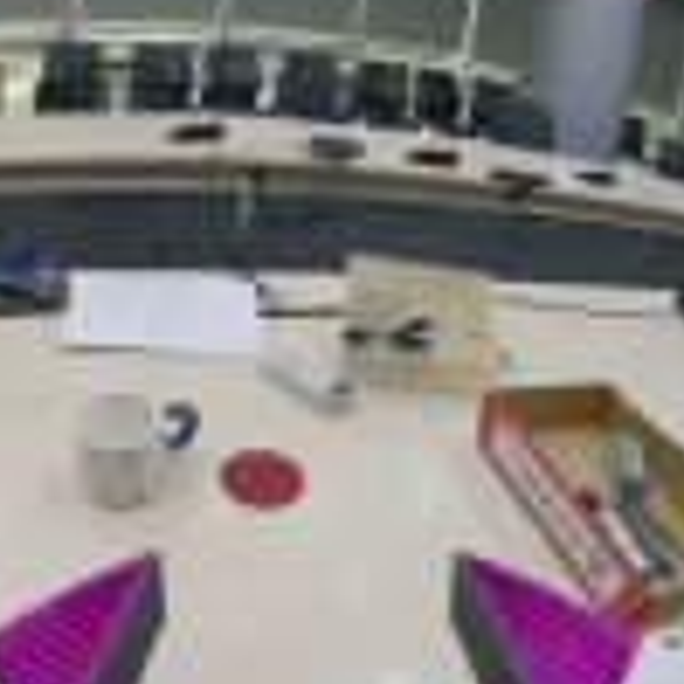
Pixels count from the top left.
Question: Compare the red disc at (266, 473) with the cream worktop at (300, 570): which one is closer to the camera?
Answer: The cream worktop.

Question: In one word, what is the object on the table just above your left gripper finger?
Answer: Mug

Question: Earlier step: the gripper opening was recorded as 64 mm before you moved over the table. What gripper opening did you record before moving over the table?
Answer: The recorded gripper opening was 64 mm.

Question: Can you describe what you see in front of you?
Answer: My gripper's two magenta fingers are over a pale table holding a mug, a red disc, a white remote-like object, some paper, a cardboard box and an open box of small items, with another long desk and dark chairs behind.

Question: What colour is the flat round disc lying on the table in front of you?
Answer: The disc is red.

